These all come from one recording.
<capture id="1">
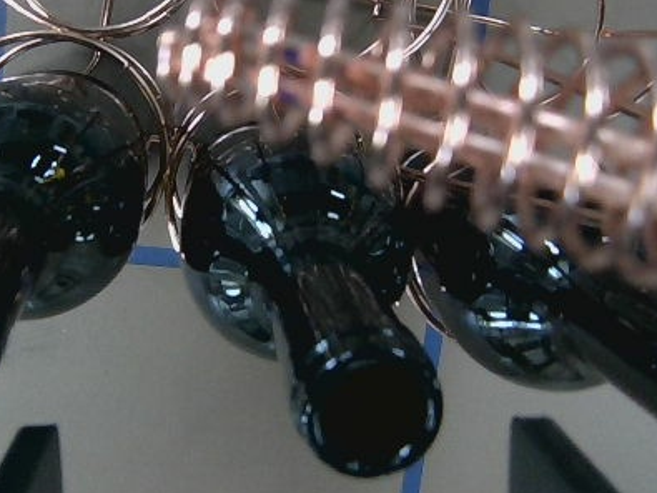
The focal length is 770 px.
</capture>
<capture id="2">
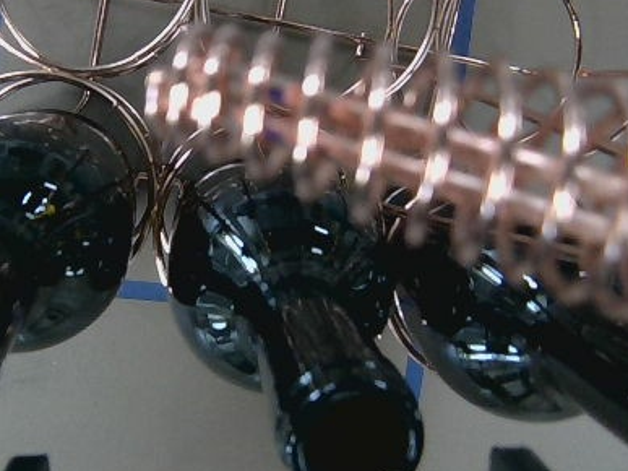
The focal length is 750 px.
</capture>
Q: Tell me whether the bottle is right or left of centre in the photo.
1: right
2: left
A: 2
